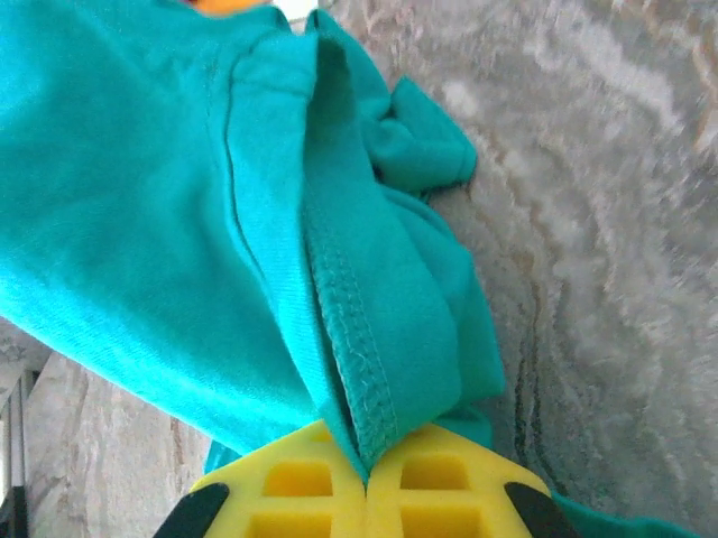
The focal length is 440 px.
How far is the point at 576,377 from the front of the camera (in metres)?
0.139

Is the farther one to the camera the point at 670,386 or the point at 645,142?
the point at 645,142

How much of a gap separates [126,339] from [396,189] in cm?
13.0

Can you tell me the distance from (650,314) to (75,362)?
52.7 centimetres

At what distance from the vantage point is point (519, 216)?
0.565 feet

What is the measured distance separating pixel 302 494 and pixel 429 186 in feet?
0.506

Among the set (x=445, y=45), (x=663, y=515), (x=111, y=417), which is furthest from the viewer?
(x=111, y=417)

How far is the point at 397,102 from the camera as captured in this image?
0.749 feet

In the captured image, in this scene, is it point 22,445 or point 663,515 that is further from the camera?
point 22,445

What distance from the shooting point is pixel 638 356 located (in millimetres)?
129

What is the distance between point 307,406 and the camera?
93 millimetres

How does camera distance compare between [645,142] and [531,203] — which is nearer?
[645,142]

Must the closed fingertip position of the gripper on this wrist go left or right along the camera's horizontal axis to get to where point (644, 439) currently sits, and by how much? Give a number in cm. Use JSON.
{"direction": "right", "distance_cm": 7.9}

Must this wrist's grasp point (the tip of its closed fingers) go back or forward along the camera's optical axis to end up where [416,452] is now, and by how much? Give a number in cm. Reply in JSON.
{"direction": "back", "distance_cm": 2.0}

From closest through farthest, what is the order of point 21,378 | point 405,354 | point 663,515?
point 405,354
point 663,515
point 21,378

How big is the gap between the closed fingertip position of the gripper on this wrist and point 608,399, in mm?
83

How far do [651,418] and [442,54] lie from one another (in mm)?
201

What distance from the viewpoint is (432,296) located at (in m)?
0.084

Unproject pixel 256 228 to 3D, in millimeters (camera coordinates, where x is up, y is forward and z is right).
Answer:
(8, 86, -21)

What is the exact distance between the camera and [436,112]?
215 mm

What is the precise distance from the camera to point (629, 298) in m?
0.136

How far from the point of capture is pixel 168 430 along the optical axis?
0.292 metres

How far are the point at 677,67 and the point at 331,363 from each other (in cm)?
16.4

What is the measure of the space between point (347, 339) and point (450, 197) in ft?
0.467

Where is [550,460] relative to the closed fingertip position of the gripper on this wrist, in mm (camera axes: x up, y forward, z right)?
(-24, 42, 58)

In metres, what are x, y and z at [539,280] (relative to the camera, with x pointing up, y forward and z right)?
(-0.004, 0.158, 0.065)

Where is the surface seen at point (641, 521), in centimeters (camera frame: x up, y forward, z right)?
(-6.6, 11.3, 7.3)
